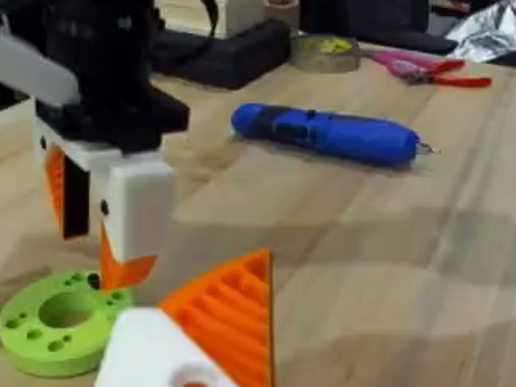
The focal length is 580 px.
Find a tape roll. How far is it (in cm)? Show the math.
Position in the image: (325, 53)
Opposite edges: (292, 54), (359, 54)
Apparent span = 359 - 292 = 67 px
Real span ≈ 10.0 cm
Depth = focal length * real span / apparent span = 580 * 10.0 / 67 = 86.6 cm
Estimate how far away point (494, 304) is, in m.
0.434
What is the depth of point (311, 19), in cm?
175.6
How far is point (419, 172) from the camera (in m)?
0.605
